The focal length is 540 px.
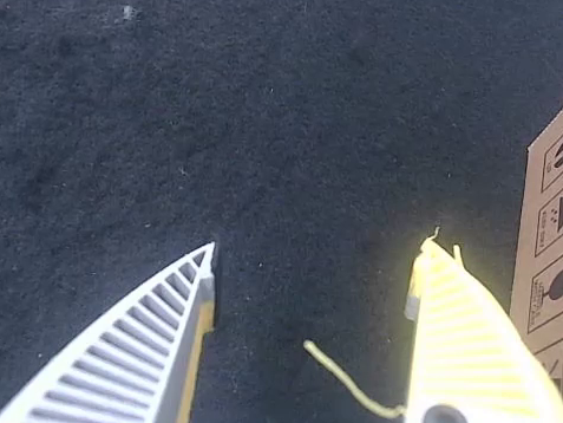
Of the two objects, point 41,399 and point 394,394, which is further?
point 394,394

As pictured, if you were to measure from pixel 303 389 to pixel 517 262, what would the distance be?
3.93 inches

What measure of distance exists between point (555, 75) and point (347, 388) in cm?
20.7

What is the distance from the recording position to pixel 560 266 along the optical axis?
176 mm

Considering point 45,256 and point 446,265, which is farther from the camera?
point 45,256

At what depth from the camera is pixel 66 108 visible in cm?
20.9

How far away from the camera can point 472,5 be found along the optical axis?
0.299m

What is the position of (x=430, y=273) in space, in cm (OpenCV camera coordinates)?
(3.4, 1.4, 12.5)

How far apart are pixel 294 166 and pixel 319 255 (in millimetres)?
40

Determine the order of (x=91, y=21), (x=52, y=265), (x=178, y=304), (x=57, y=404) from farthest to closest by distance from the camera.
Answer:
(x=91, y=21) > (x=52, y=265) > (x=178, y=304) > (x=57, y=404)

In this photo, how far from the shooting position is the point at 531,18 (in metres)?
0.305

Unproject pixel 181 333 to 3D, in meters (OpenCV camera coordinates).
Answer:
(-0.019, 0.023, 0.105)

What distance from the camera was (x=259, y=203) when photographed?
20.5 centimetres

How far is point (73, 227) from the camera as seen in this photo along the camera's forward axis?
186 mm

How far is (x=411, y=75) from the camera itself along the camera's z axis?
0.851ft

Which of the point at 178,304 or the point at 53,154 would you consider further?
the point at 53,154

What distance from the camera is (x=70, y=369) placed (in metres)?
0.094

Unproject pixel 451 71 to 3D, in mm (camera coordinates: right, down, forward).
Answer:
(85, -70, 266)

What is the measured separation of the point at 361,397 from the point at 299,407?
21mm

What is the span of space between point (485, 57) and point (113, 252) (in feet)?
0.692

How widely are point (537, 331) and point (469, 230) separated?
5.5 cm

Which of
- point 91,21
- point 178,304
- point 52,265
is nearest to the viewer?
point 178,304

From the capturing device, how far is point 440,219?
21.9cm
